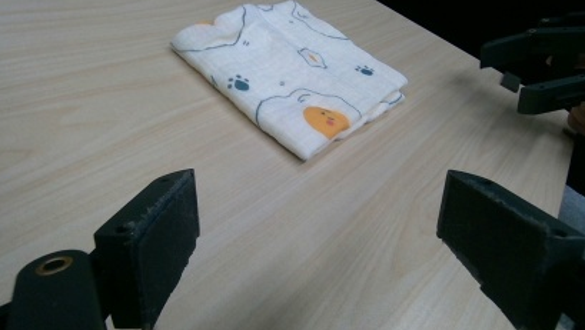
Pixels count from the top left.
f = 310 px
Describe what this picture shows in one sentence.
A folded white cloth with cartoon and paw-print designs lies on a light wood-grain table, with a gripper's two dark jaws in the foreground and another dark gripper-like device at the upper right.
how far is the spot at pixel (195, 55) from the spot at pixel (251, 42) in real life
1.9 in
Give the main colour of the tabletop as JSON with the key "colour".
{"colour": "light beige"}
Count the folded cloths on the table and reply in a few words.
One folded cloth
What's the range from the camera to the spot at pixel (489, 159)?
9.9 in
